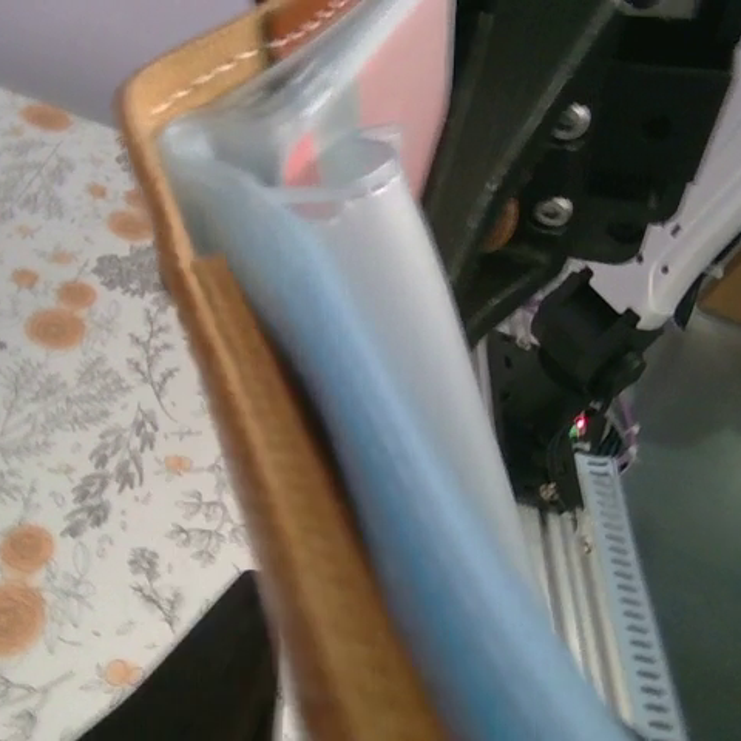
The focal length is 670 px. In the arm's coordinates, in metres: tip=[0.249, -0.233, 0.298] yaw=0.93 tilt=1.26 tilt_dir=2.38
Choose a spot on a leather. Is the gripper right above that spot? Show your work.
Leather: at (298, 502)
Going straight down, the gripper lands at: (366, 610)
Offset right in the picture: about -0.019 m
Offset up in the picture: about -0.007 m, after correcting for the viewing angle (in raw pixels, the point is above the landing spot)
Picture right, in the arm's axes = (cos(yaw), sin(yaw)) = (cos(0.93), sin(0.93)) = (0.598, 0.802)
Picture up, in the arm's axes = (-sin(yaw), cos(yaw)) = (-0.802, 0.598)
Move = offset right * picture right + offset up * picture up = -0.019 * (0.598, 0.802) + (-0.007) * (-0.802, 0.598) = (-0.006, -0.019) m
Goal = tip + move = (0.249, -0.233) + (-0.006, -0.019) = (0.243, -0.252) m
Length of the move = sqrt((-0.006)^2 + (-0.019)^2) = 0.01992 m
Lined up (within 0.02 m)? 0.01992 < 0.02, so yes
